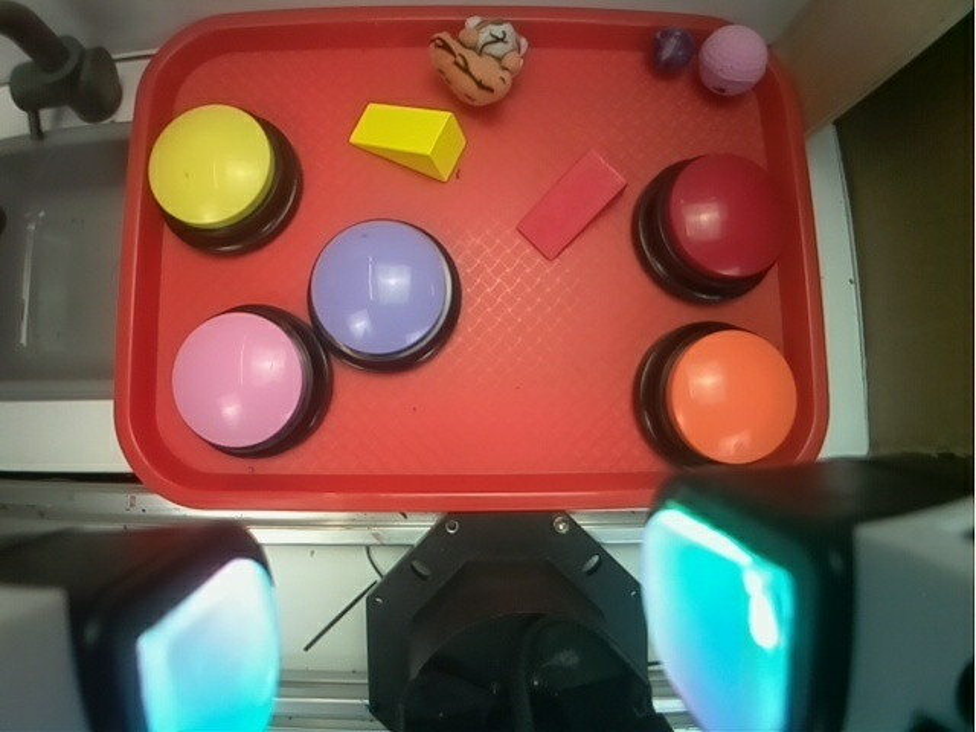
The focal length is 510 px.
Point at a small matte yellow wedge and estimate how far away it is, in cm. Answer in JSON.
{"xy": [409, 139], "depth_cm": 28.1}
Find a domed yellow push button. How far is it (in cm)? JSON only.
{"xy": [214, 168], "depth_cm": 26.1}
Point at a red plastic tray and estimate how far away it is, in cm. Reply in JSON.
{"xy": [504, 456], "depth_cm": 28.8}
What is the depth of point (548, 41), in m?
0.30
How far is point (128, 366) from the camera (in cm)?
27.7
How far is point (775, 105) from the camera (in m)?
0.30
